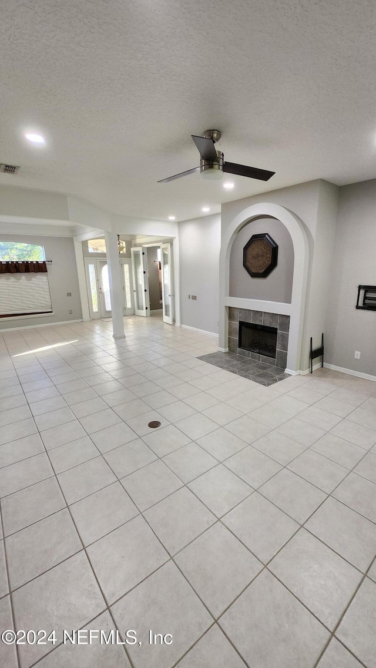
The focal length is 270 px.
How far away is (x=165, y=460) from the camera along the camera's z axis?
246cm

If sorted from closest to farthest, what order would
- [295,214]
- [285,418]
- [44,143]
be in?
[44,143], [285,418], [295,214]

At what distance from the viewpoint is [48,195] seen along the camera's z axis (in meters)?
4.27

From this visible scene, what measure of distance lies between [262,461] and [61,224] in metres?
7.55

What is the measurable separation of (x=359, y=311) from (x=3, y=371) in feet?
19.3

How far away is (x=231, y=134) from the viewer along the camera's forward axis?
2.39 metres

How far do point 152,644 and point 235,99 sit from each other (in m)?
3.22

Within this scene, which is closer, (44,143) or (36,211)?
(44,143)

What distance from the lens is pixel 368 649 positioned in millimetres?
1244

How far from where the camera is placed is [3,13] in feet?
4.02

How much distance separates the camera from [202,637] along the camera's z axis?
1.28 metres

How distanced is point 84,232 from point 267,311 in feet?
17.8

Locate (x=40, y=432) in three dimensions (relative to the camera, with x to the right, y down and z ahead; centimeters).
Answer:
(-160, 107, 291)

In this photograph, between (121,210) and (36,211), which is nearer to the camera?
(36,211)

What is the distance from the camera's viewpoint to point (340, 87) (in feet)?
5.80

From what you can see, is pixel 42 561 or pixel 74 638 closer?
pixel 74 638

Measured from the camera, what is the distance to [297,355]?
165 inches

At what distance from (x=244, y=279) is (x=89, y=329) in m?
4.83

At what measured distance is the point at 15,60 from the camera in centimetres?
151

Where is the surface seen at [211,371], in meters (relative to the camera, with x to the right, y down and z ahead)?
(0.39, 0.63, 4.46)

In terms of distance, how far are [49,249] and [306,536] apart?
843cm

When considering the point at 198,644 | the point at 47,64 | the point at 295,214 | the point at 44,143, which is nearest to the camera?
the point at 198,644

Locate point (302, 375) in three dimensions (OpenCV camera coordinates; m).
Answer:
(1.82, 0.65, 4.27)
